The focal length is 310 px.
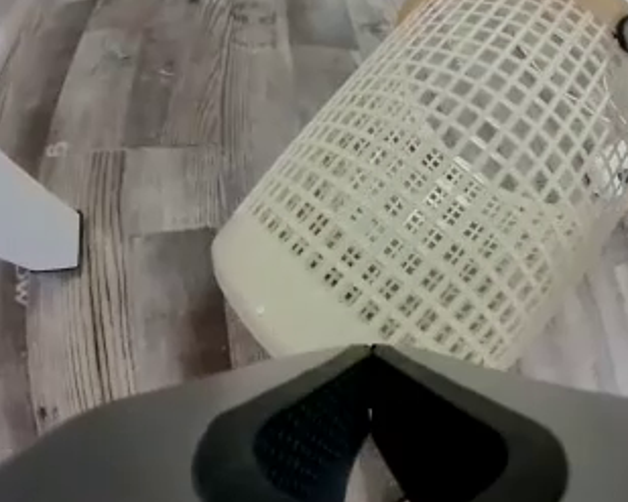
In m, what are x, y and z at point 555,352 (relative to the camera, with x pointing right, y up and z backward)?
(0.312, -0.150, -0.330)

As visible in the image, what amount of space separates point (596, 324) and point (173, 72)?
27.24 inches

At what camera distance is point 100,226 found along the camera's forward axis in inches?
11.14

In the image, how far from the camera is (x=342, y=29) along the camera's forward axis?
393mm

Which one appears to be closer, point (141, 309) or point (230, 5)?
point (141, 309)

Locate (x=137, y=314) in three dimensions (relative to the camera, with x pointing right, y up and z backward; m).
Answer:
(-0.162, -0.060, -0.274)

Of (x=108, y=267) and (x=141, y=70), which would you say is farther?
(x=141, y=70)

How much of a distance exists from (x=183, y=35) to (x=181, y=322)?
1.167 feet

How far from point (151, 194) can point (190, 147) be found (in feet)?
0.21

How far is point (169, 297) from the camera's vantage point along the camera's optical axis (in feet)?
0.92

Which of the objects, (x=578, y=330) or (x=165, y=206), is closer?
(x=165, y=206)

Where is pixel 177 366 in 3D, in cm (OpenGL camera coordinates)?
(-12.3, -10.5, -27.0)

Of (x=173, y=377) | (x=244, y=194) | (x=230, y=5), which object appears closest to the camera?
(x=173, y=377)

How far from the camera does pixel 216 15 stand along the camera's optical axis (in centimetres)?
35.9

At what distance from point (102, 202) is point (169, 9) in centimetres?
29.8

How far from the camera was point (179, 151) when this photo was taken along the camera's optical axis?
0.31 metres

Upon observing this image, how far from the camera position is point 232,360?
0.28 m

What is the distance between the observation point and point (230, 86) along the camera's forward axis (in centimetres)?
33.8

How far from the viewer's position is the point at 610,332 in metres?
0.35

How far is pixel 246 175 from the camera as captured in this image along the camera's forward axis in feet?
1.04

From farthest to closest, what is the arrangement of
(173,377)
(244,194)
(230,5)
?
(230,5) > (244,194) > (173,377)

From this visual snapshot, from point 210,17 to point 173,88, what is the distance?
0.459 feet

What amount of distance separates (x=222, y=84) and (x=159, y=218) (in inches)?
6.97
